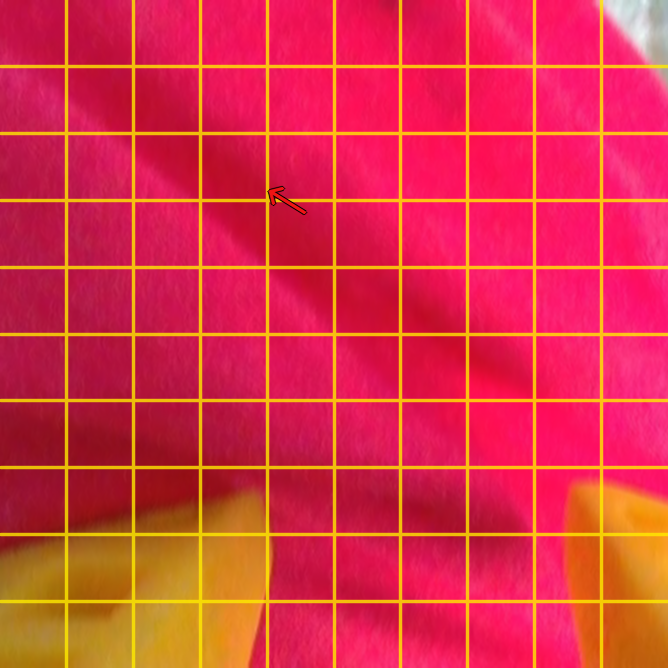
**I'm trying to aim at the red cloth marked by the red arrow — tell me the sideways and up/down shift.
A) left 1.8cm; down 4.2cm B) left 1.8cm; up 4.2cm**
B) left 1.8cm; up 4.2cm

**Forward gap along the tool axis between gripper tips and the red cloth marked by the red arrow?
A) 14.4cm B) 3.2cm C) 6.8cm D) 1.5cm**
D) 1.5cm

